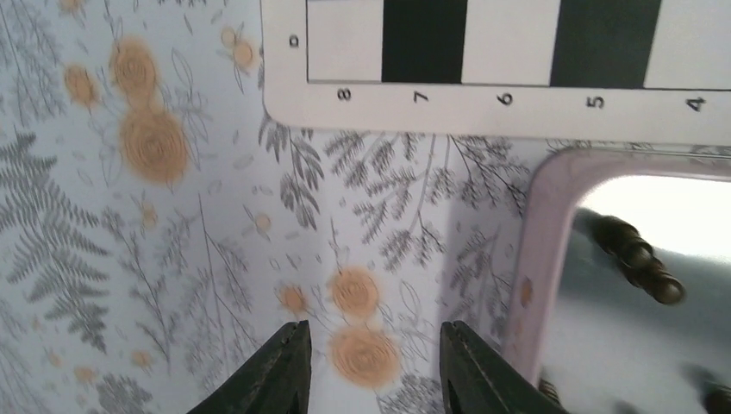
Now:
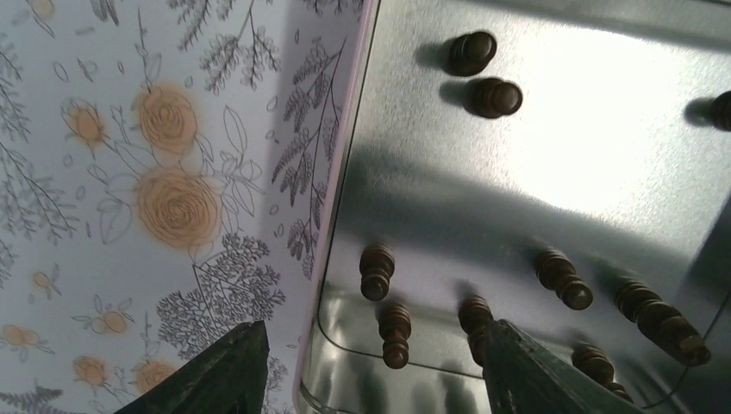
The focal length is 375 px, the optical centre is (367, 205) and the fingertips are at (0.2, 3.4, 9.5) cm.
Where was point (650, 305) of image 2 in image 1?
out of view
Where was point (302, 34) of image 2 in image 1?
[462, 224]
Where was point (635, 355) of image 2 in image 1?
out of view
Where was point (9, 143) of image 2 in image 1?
[238, 314]
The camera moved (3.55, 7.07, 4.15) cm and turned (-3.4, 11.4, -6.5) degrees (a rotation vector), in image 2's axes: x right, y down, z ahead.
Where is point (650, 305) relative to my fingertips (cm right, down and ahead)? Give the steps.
Match in image 1: out of view, so can't triangulate
Depth ≈ 15.4 cm
Right of the camera ≈ 11.8 cm
Down from the camera ≈ 4.2 cm
From the fingertips = (right, down, depth) - fingertips = (11.8, 4.2, 15.4) - (0.2, 3.4, 9.5) = (11.6, 0.8, 5.9) cm
If I closed now, would that point be between the fingertips? no
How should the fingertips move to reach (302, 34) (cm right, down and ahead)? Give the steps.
Match in image 1: (462, 224)
Lens distortion: small
Corrected for the turn = (462, 224) rotated by (3.4, -11.4, 6.5) degrees = (384, 208)
Shift in y = 208 - 34 = 174 px
Pixels from centre = 208 - 205 = 3 px
Depth = (focal length * move down - pixels from centre * move ahead) / shift = (375 * 7.07 - 3 * 4.15) / 174 = (2651.25 - 12.45) / 174 = 2638.8 / 174 = 15.2 cm
Right of the camera = (x - centre x) * depth / focal length = (302 - 367) * 15.2 / 375 = -2.6 cm
Down from the camera = (y - centre y) * depth / focal length = (34 - 205) * 15.2 / 375 = -6.9 cm
From the fingertips = (right, down, depth) - fingertips = (-2.6, -6.9, 15.2) - (0.2, 3.4, 9.5) = (-2.8, -10.3, 5.7) cm
If I closed now, would that point be between the fingertips? no
